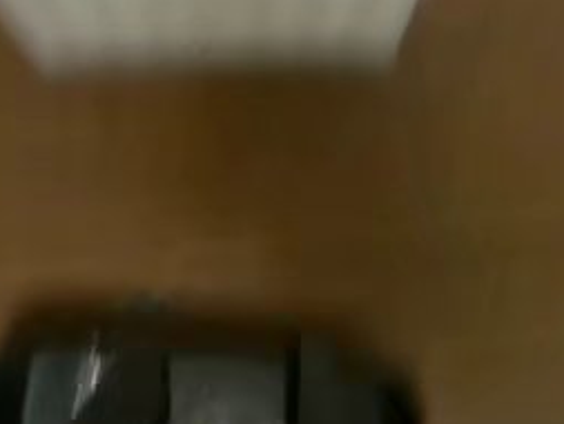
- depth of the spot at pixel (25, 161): 0.363 meters.
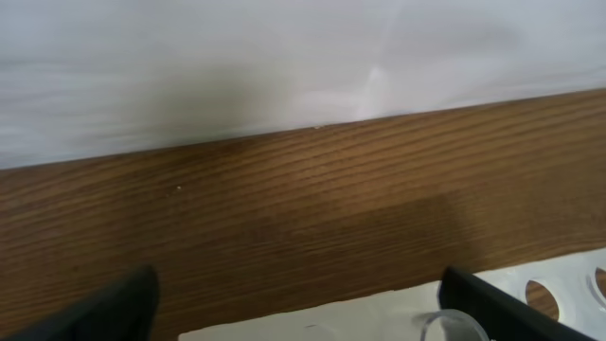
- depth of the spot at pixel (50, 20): 0.144 meters.
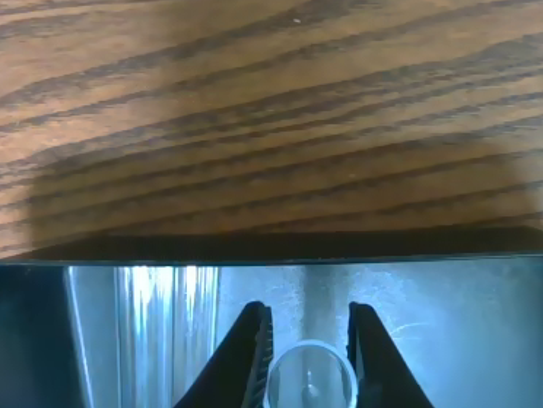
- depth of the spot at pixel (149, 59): 0.155 meters.
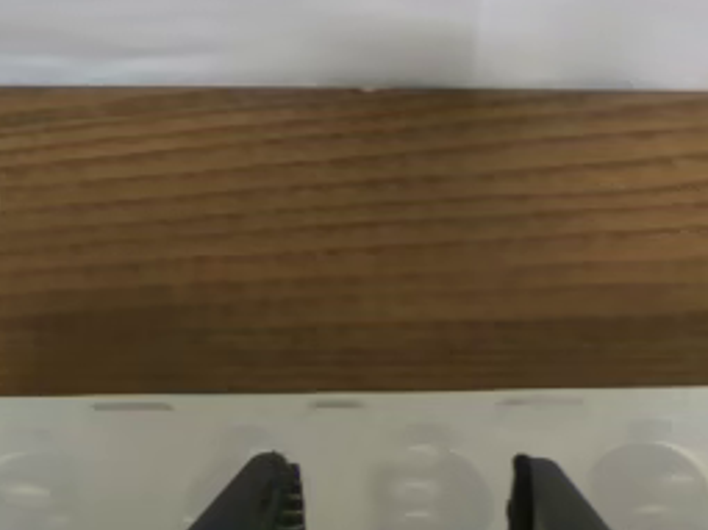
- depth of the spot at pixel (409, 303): 0.245 meters.
